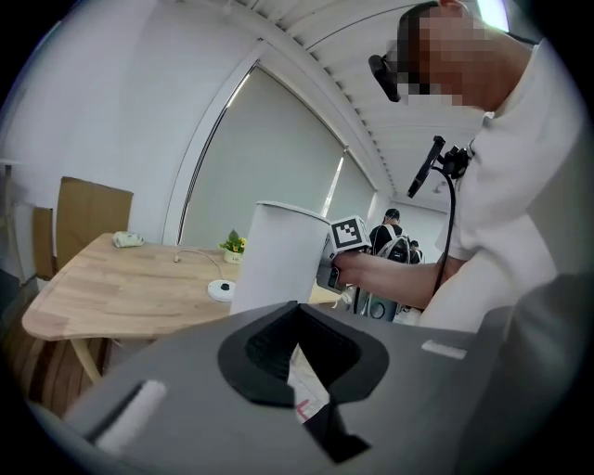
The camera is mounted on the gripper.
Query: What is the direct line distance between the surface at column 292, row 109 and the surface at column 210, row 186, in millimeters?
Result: ~1263 mm
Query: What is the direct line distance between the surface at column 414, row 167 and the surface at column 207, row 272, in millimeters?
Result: ~3597 mm
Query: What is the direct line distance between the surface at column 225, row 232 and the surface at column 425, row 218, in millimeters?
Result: ~4557 mm
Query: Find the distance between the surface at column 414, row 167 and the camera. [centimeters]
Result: About 218.9 cm.
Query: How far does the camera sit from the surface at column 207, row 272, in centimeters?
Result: Estimated at 63.2 cm.
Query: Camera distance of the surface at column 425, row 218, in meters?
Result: I'd estimate 3.023 m.
